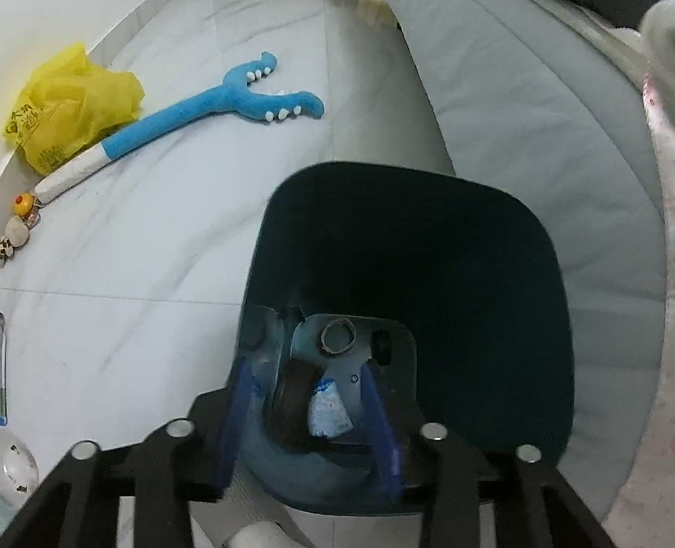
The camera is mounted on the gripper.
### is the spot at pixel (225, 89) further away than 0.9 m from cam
No

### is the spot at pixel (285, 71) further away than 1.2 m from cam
No

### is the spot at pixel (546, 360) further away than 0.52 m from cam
No

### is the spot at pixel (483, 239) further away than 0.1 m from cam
Yes

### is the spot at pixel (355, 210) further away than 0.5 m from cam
No

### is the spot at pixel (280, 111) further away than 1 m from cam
No

